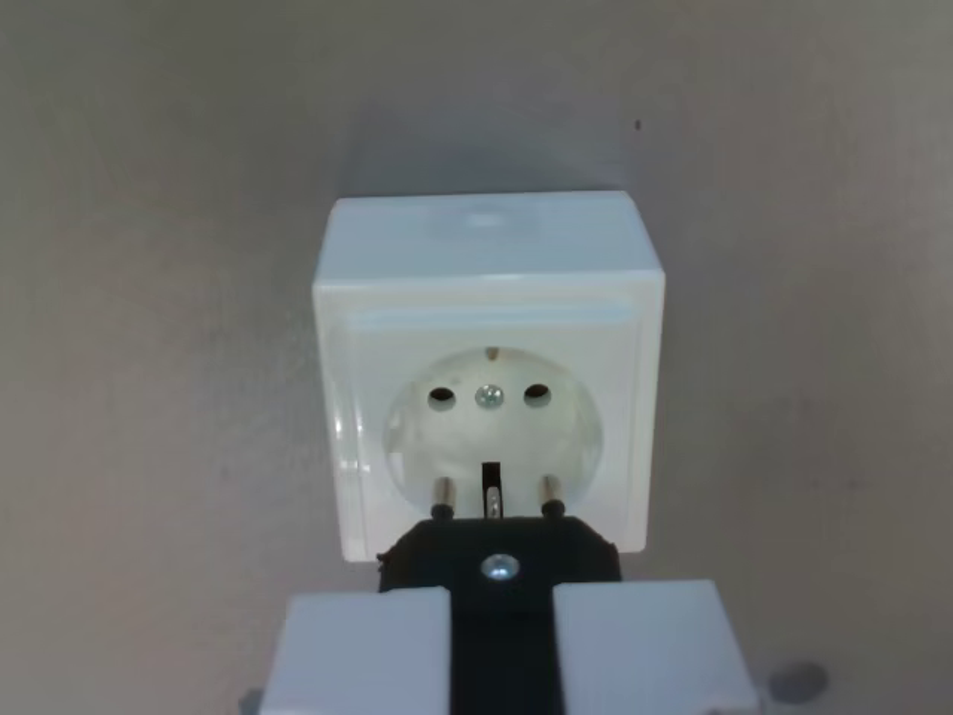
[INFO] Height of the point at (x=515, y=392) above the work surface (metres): 0.035
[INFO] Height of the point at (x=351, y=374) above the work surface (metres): 0.049
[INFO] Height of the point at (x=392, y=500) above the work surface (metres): 0.050
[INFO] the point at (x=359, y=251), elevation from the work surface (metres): 0.034
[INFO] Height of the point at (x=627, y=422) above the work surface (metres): 0.050
